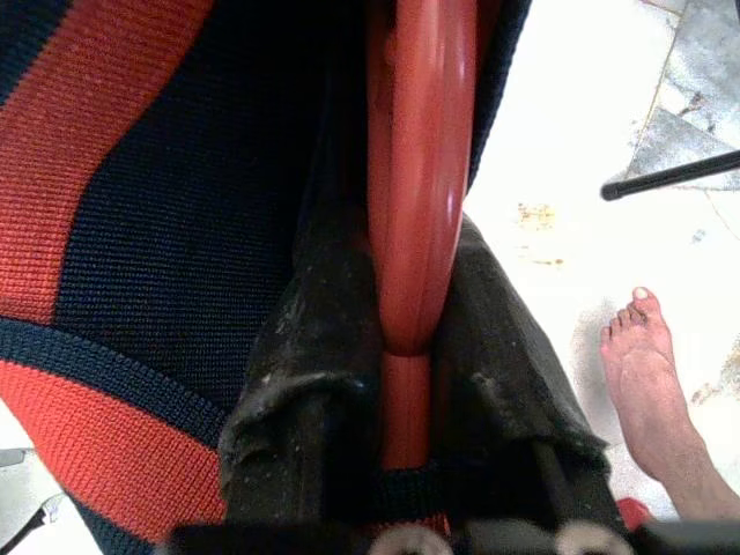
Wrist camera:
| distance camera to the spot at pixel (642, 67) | 679 millimetres |
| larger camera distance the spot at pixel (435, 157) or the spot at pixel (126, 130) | the spot at pixel (126, 130) |
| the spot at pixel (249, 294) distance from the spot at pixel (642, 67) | 788 millimetres |
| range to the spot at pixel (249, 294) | 90 millimetres |
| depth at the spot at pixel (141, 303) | 81 millimetres |
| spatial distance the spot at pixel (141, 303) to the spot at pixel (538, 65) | 708 millimetres |
